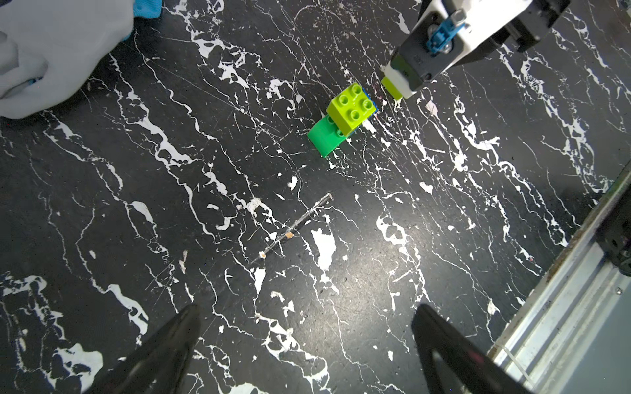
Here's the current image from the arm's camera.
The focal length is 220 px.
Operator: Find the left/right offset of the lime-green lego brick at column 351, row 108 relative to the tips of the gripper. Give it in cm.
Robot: Right: 4 centimetres.
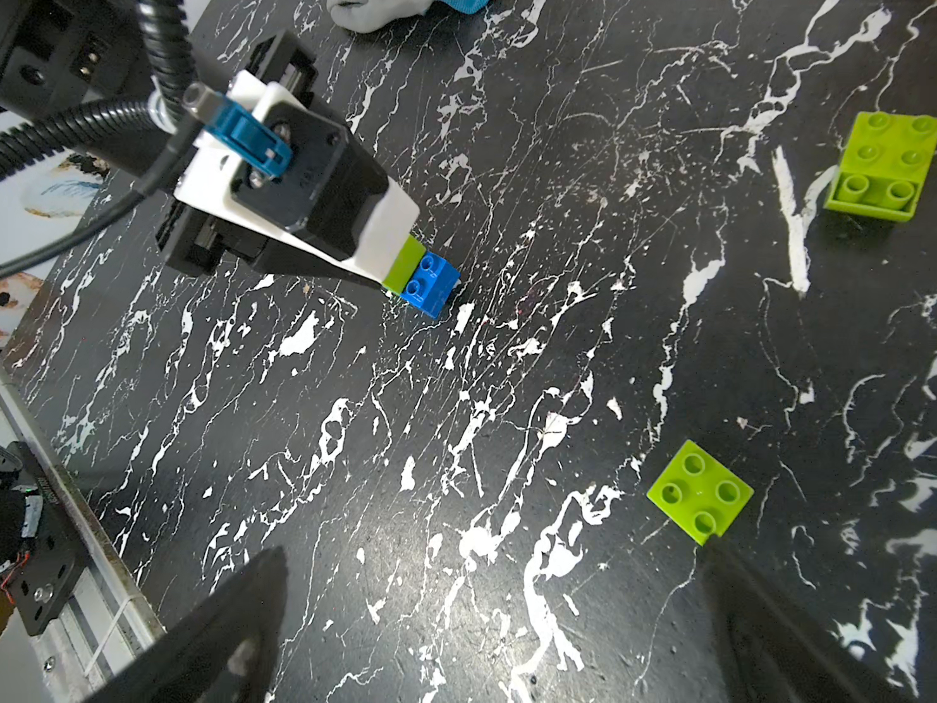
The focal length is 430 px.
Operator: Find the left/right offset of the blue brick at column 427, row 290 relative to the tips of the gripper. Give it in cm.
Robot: Left: 4 centimetres.
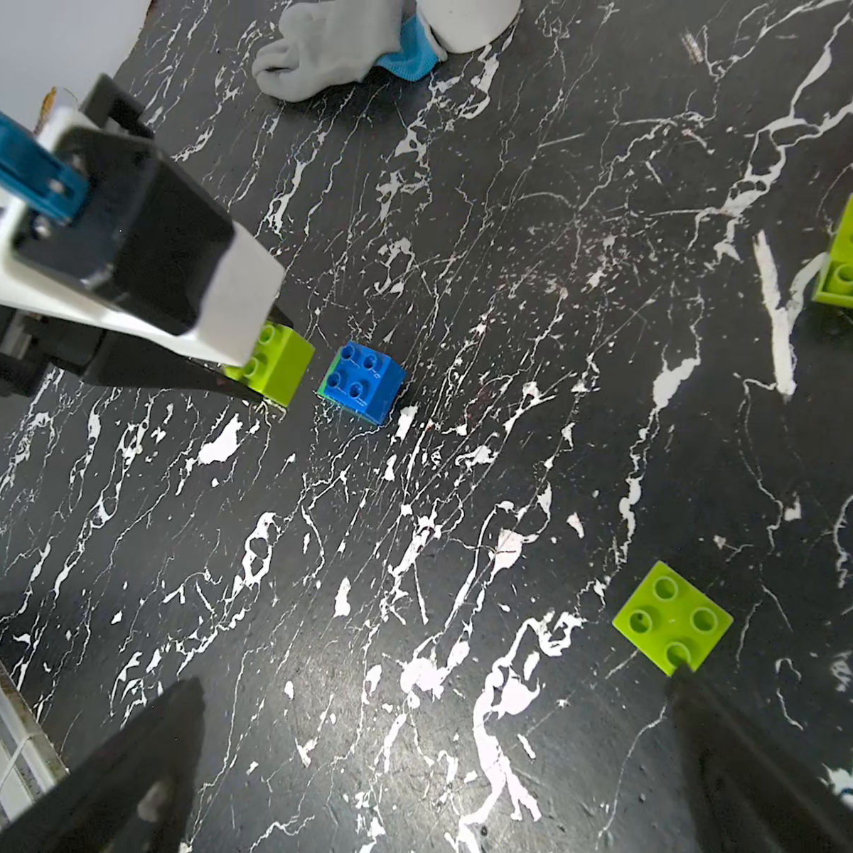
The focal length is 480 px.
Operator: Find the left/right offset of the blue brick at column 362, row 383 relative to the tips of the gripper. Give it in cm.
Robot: Left: 5 centimetres.
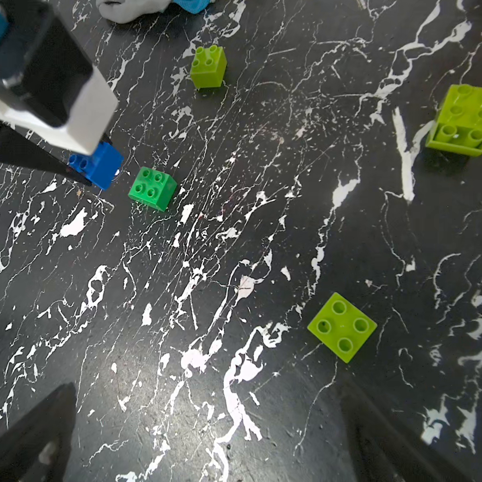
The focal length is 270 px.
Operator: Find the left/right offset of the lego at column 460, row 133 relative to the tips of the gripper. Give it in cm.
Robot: Right: 18 centimetres.
